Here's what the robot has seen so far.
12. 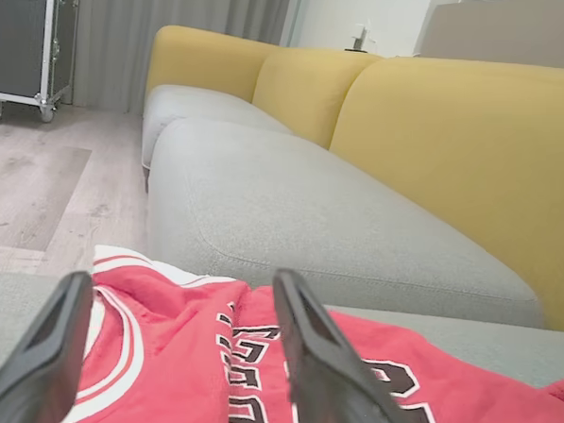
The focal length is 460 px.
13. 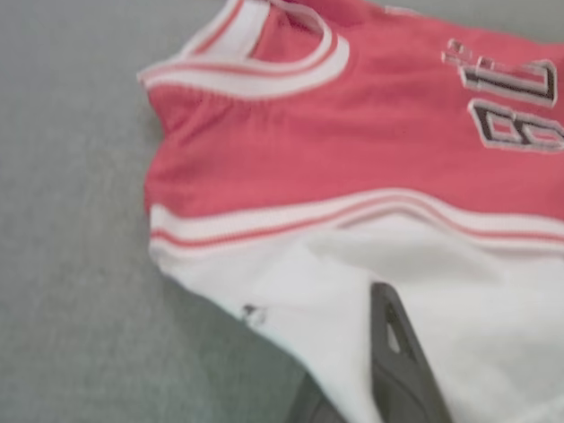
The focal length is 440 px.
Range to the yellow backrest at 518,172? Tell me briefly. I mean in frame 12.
The depth is 93 cm.
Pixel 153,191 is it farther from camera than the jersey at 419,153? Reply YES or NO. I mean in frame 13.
NO
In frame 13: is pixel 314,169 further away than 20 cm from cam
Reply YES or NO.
NO
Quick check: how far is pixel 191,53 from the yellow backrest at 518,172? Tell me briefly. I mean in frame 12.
It's about 209 cm.
